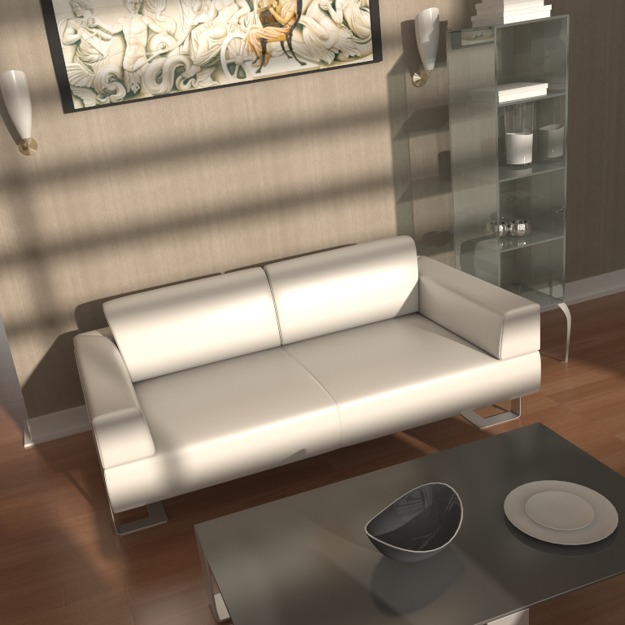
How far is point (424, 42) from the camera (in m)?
3.40
